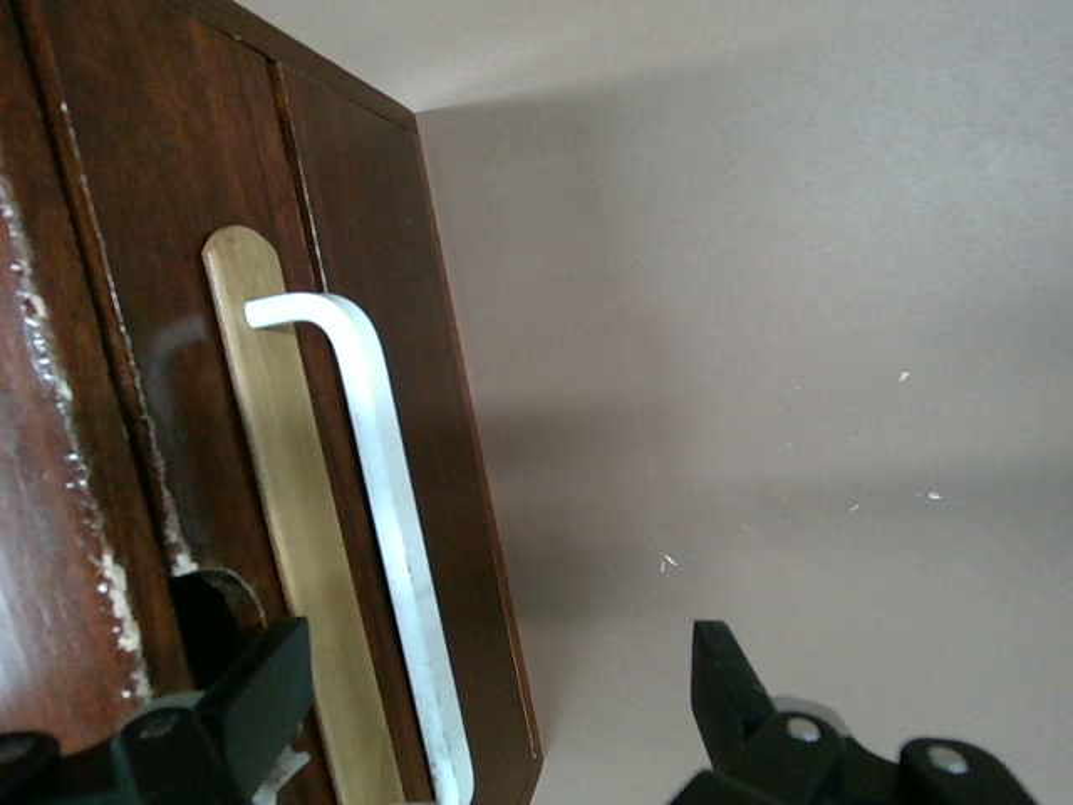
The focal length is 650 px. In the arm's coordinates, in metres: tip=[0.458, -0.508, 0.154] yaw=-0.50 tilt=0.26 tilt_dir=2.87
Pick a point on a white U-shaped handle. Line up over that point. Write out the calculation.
White U-shaped handle: pixel (344, 322)
Spot straight below the gripper: (603, 486)
Gap right in the image ≈ -0.042 m
Gap up in the image ≈ 0.084 m
Image right, in the arm's axes = (cos(yaw), sin(yaw)) = (cos(-0.50), sin(-0.50)) = (0.878, -0.479)
Image up, in the arm's axes = (-sin(yaw), cos(yaw)) = (0.479, 0.878)
Move = gap right · image right + gap up · image up = -0.042 · (0.878, -0.479) + 0.084 · (0.479, 0.878) = (0.003, 0.094) m
Target = tip + move = (0.458, -0.508) + (0.003, 0.094) = (0.461, -0.414) m
Distance to move = √(0.003² + 0.094²) = 0.094 m
Already lined up (within 0.02 m)? 0.094 ≥ 0.02, so no
